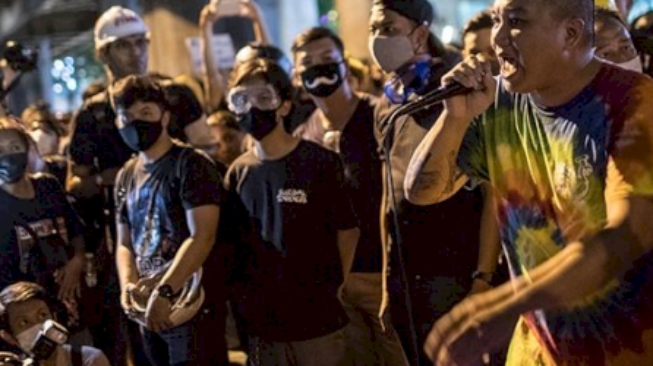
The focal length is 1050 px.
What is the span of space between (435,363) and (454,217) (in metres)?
2.08

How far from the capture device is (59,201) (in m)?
5.89

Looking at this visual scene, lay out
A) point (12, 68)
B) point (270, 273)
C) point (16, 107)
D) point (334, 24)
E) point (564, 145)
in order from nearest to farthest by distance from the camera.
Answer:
point (564, 145) < point (270, 273) < point (12, 68) < point (334, 24) < point (16, 107)

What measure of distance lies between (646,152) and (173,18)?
57.6 feet

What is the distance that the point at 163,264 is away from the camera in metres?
5.13

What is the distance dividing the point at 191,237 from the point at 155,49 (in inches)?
608

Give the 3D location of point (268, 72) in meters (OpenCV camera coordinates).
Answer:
(-0.28, -0.53, 5.01)

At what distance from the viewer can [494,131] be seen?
3.08 m

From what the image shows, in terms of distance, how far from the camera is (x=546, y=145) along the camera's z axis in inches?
112

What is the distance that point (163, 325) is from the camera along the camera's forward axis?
500 centimetres

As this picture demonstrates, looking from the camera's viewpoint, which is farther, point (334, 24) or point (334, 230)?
point (334, 24)

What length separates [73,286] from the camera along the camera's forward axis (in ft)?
19.0

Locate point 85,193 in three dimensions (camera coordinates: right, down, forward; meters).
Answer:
(-1.51, 0.07, 6.55)

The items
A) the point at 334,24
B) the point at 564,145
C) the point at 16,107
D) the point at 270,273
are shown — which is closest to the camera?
the point at 564,145

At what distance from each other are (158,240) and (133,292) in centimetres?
28

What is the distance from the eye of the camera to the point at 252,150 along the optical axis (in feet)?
16.8

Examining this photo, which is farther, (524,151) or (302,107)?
(302,107)

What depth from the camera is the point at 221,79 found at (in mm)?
8496

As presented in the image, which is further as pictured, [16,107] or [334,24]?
[16,107]

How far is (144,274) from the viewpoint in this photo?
206 inches

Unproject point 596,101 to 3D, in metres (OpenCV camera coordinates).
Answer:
(0.70, -0.21, 2.72)

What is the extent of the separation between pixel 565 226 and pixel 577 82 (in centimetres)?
38

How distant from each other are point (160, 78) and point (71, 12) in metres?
26.8
